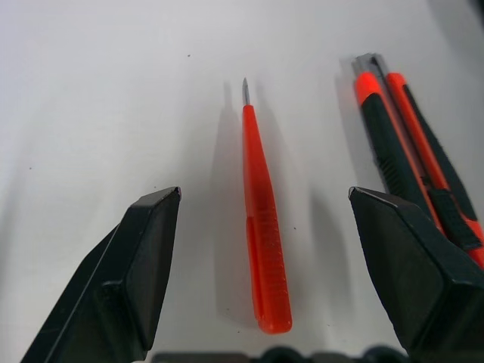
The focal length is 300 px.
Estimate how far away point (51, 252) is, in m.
0.117
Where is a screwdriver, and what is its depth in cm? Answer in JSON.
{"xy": [268, 272], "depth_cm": 11.2}
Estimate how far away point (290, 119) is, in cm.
15.5
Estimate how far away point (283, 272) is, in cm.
11.3
